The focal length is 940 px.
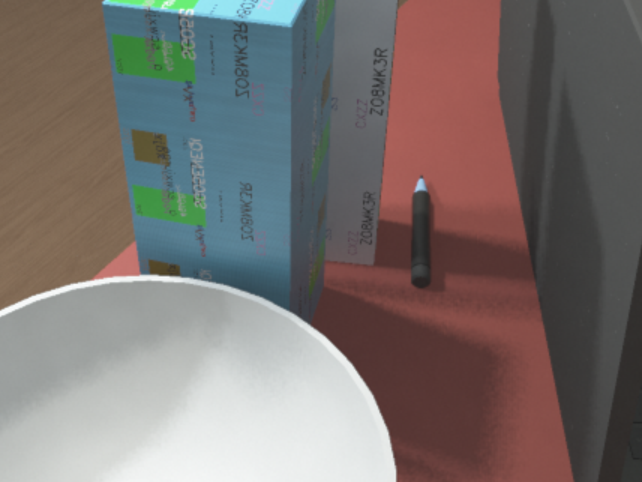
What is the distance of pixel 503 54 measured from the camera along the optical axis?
1.954 ft

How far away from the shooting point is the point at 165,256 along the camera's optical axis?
1.332 ft

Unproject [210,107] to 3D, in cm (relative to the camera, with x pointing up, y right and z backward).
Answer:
(5.0, -4.1, -34.7)

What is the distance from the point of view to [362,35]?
41.7 centimetres

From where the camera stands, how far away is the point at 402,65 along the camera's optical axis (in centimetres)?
65.9

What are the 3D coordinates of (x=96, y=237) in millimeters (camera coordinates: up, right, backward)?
(5, -360, -1485)

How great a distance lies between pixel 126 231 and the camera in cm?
149.7

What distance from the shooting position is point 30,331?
1.285 feet

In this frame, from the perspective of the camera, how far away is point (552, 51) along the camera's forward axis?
0.42 metres

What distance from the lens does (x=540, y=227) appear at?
0.47m

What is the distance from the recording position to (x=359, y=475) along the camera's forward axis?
360 millimetres

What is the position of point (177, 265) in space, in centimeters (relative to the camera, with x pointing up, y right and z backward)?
(-1.1, -6.3, -40.8)

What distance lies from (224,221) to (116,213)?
1.18 meters
